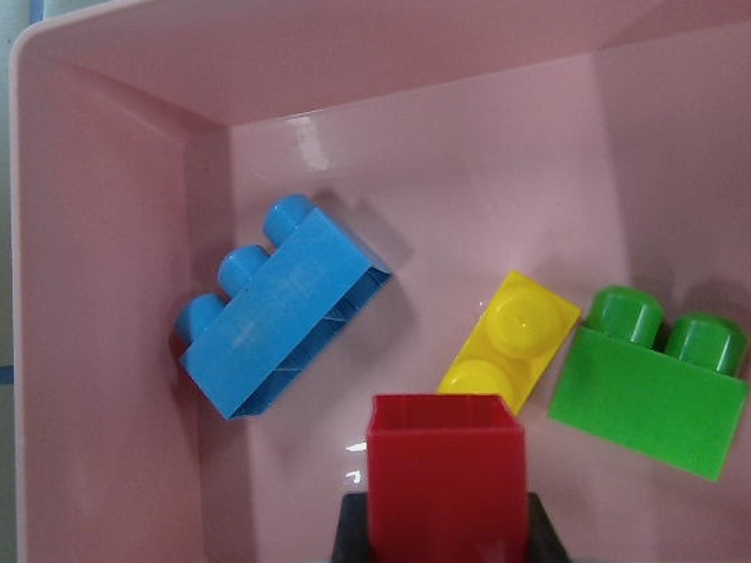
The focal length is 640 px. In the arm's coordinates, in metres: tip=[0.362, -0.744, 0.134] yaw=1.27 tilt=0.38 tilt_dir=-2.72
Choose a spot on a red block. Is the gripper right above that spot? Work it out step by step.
Red block: pixel (447, 453)
Where the gripper would land: (440, 533)
Offset right in the picture ≈ 0.007 m
Offset up in the picture ≈ 0.021 m
Picture right, in the arm's axes = (cos(yaw), sin(yaw)) = (cos(1.27), sin(1.27)) = (0.296, 0.955)
Picture up, in the arm's axes = (-sin(yaw), cos(yaw)) = (-0.955, 0.296)
Move = offset right × picture right + offset up × picture up = 0.007 × (0.296, 0.955) + 0.021 × (-0.955, 0.296) = (-0.018, 0.013) m
New position = tip + move = (0.362, -0.744) + (-0.018, 0.013) = (0.344, -0.731) m
Length of the move = √((-0.018)² + 0.013²) = 0.022 m
Lined up (within 0.02 m)? 0.022 ≥ 0.02, so no
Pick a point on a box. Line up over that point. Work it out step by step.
Box: pixel (585, 130)
Where the gripper would land: (440, 533)
Offset right in the picture ≈ 0.047 m
Offset up in the picture ≈ 0.149 m
Picture right, in the arm's axes = (cos(yaw), sin(yaw)) = (cos(1.27), sin(1.27)) = (0.296, 0.955)
Picture up, in the arm's axes = (-sin(yaw), cos(yaw)) = (-0.955, 0.296)
Move = offset right × picture right + offset up × picture up = 0.047 × (0.296, 0.955) + 0.149 × (-0.955, 0.296) = (-0.128, 0.089) m
New position = tip + move = (0.362, -0.744) + (-0.128, 0.089) = (0.234, -0.655) m
Length of the move = √((-0.128)² + 0.089²) = 0.156 m
Already lined up (within 0.02 m)? 0.156 ≥ 0.02, so no
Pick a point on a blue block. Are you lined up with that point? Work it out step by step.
Blue block: pixel (296, 296)
Where the gripper would land: (440, 533)
Offset right in the picture ≈ -0.076 m
Offset up in the picture ≈ 0.080 m
Picture right, in the arm's axes = (cos(yaw), sin(yaw)) = (cos(1.27), sin(1.27)) = (0.296, 0.955)
Picture up, in the arm's axes = (-sin(yaw), cos(yaw)) = (-0.955, 0.296)
Move = offset right × picture right + offset up × picture up = -0.076 × (0.296, 0.955) + 0.080 × (-0.955, 0.296) = (-0.099, -0.049) m
New position = tip + move = (0.362, -0.744) + (-0.099, -0.049) = (0.263, -0.793) m
Length of the move = √((-0.099)² + (-0.049)²) = 0.110 m
Lined up (within 0.02 m)? 0.110 ≥ 0.02, so no
